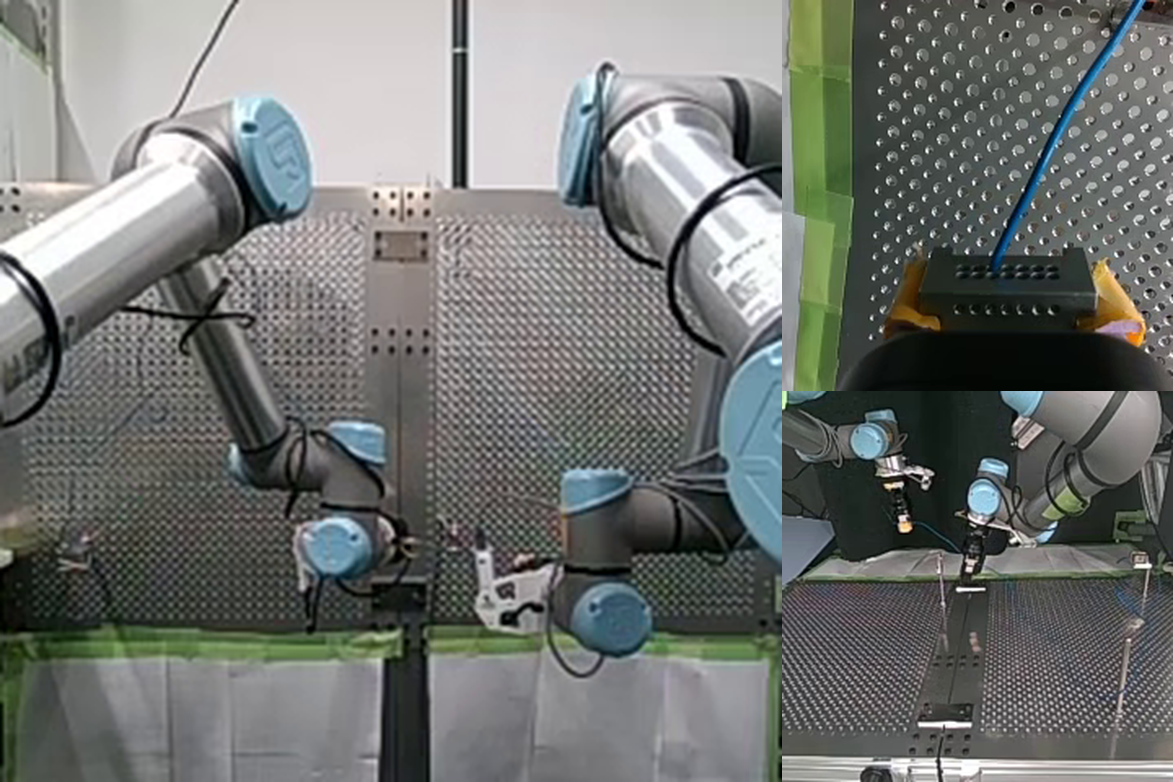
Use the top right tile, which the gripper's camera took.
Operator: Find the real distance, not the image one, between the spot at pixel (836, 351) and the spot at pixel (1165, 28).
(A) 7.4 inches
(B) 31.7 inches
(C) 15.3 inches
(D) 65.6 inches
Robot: (C)
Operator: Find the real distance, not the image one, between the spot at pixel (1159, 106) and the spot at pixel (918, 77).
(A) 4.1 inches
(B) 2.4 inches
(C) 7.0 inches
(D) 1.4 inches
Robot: (C)
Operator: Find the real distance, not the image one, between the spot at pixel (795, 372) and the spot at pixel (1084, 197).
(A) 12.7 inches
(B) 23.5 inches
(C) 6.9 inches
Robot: (A)
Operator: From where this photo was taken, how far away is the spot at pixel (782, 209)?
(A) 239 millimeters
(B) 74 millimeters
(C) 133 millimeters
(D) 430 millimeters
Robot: (D)
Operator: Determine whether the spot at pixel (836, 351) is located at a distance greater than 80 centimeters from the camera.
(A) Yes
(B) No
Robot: (B)
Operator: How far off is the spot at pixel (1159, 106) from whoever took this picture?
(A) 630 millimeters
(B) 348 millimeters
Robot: (B)
